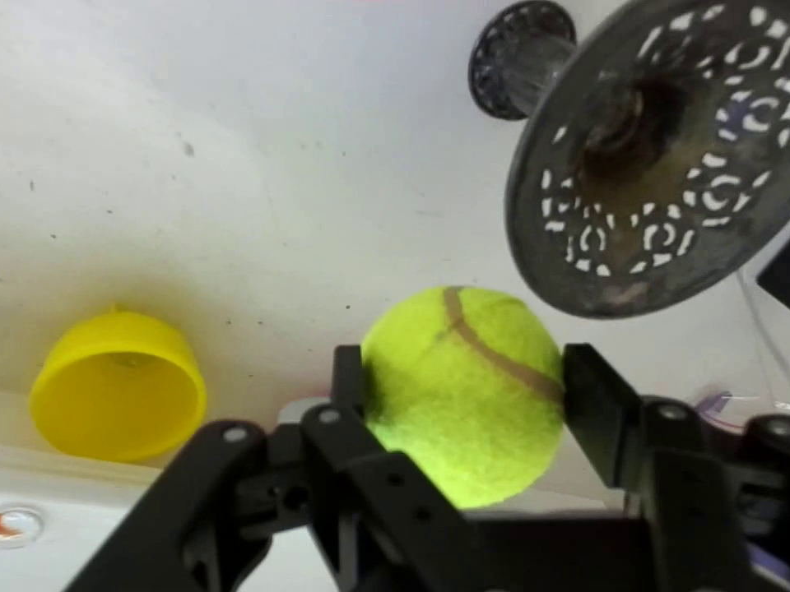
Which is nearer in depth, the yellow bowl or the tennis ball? tennis ball
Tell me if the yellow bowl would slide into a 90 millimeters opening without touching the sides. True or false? true
